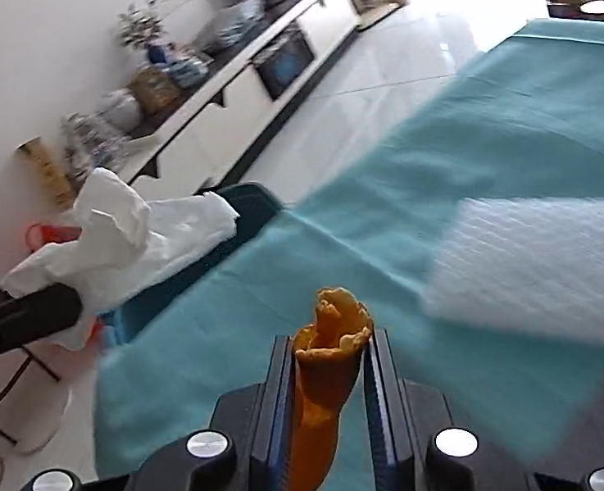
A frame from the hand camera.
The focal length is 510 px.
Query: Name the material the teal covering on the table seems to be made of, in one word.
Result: Fabric
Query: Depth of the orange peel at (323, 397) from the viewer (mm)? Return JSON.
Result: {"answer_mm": 118}
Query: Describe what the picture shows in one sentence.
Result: A black gripper holds a curled orange piece that looks like peel over a table with a teal cover, while a crumpled white item is held at the left near a dark teal bin, with a long low cabinet in the background.
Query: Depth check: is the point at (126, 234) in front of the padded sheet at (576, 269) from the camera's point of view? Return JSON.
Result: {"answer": false}
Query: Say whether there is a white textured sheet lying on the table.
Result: Yes, on the right side.
